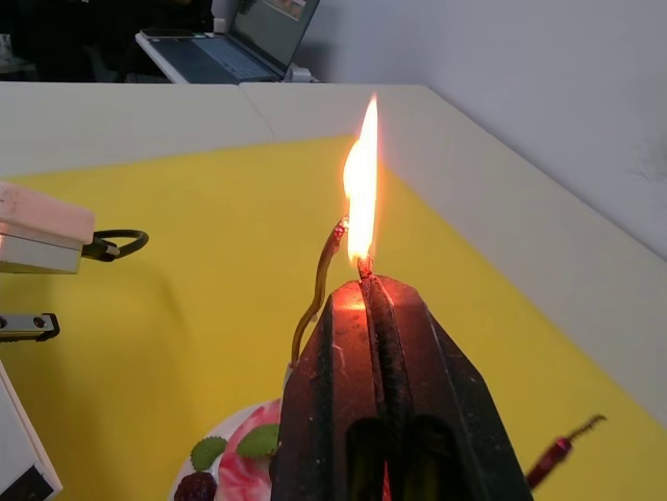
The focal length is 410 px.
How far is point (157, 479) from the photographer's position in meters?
0.198

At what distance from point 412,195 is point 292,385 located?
432 mm

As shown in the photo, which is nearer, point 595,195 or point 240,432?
point 240,432

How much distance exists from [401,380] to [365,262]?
39 millimetres

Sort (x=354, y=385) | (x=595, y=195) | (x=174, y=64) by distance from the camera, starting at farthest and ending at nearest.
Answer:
(x=174, y=64)
(x=595, y=195)
(x=354, y=385)

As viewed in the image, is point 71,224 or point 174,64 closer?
point 71,224

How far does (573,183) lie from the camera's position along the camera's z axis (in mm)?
611

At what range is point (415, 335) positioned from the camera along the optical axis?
7.1cm

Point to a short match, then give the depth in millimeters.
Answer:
(364, 269), 97 millimeters

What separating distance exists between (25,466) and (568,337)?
1.269 ft

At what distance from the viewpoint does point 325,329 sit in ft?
0.241

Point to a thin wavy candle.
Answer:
(315,299)

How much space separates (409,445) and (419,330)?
1.9 centimetres

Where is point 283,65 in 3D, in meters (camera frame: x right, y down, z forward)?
(-0.126, -0.449, 1.002)

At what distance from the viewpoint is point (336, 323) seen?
7.4 centimetres

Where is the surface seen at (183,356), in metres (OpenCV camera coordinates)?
(-0.094, 0.068, 0.253)

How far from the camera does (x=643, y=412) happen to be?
316 mm

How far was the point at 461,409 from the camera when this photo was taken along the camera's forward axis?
0.061 m

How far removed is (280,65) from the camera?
101.0 cm
